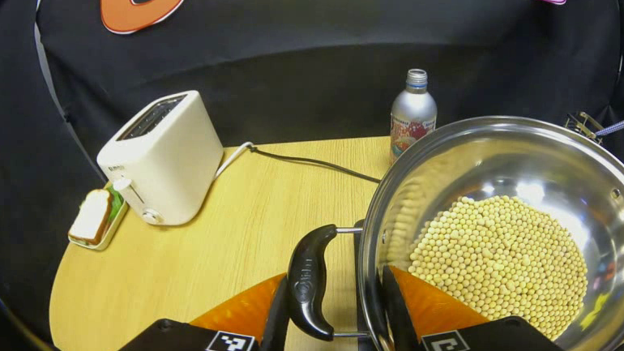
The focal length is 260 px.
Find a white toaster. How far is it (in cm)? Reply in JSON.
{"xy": [165, 156], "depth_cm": 29.0}
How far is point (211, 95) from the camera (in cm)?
50.7
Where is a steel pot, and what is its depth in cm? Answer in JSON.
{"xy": [526, 163], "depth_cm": 20.9}
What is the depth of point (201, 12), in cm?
38.8
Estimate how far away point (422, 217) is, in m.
0.210
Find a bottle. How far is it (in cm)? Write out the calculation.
Position in the image: (413, 112)
Edge pixels: (390, 113), (436, 116)
Apparent size = √((436 - 390)² + (116 - 113)²) = 46 px
True size ≈ 5.8 cm
Depth = focal length × true size / apparent size = 260 × 5.8 / 46 = 32.8 cm
